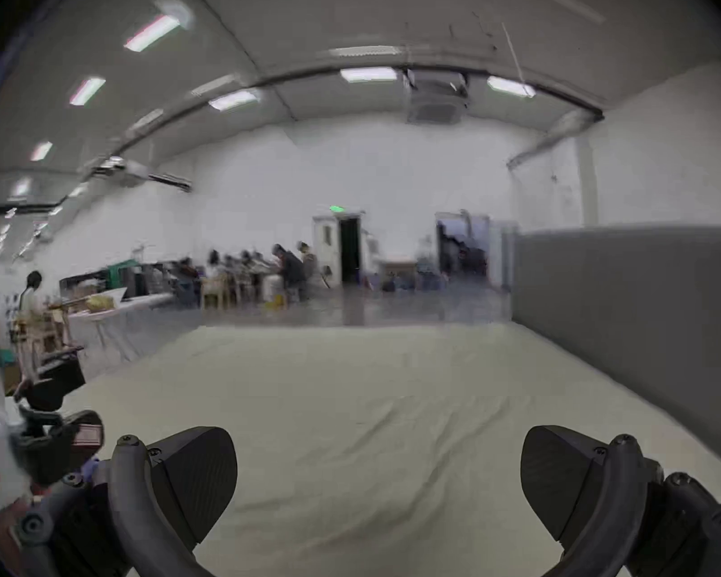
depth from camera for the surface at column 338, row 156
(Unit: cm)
roughly 698 cm

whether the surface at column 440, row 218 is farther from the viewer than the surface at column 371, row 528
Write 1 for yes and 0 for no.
1

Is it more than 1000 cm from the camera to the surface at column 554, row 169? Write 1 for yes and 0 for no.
0

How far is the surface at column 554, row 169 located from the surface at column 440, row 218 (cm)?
roughly 457 cm

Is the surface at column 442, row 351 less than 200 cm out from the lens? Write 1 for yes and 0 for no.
1

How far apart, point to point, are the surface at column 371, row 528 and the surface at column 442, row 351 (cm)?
roughly 77 cm

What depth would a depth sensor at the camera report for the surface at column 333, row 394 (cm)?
roughly 67 cm

